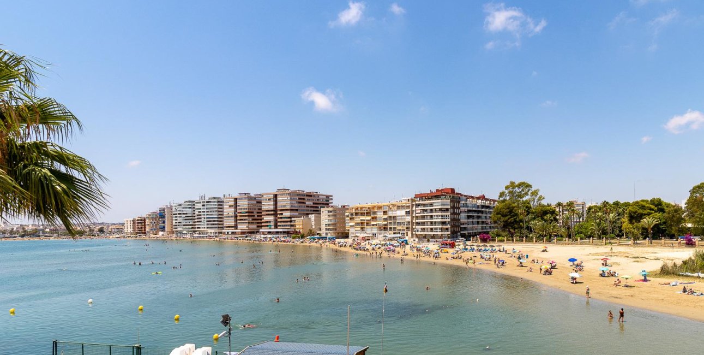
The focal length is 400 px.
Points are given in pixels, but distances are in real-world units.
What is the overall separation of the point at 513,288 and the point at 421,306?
50.1ft

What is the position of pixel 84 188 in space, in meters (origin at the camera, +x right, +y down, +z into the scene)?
(-3.16, 0.13, 4.70)

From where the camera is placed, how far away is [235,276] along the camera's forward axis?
6681 centimetres

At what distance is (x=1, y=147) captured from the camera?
4402 millimetres

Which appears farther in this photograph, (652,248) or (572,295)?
(652,248)

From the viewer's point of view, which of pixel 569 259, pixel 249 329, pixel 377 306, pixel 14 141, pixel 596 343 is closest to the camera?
pixel 14 141

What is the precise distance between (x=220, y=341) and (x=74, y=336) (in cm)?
1306

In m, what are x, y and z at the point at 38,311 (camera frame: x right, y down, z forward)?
(-33.66, 14.37, 42.75)

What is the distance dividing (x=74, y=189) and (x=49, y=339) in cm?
3775

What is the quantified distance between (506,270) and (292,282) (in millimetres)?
33180

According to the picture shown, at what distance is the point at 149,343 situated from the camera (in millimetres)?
30703

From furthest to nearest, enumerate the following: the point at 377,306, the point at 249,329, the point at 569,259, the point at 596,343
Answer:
the point at 569,259 > the point at 377,306 > the point at 249,329 > the point at 596,343

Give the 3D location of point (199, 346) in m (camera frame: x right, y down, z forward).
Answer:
(-11.37, 12.62, 29.77)

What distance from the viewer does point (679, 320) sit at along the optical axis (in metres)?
32.7

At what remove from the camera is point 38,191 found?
427 cm

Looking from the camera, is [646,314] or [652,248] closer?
[646,314]

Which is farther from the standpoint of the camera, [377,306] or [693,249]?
[693,249]

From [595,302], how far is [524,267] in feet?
79.4

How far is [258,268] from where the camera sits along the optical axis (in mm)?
76125

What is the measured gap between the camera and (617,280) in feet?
152

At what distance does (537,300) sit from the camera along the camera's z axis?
42062 mm

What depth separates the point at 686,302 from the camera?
3678 centimetres

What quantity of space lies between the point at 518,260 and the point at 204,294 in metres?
51.4
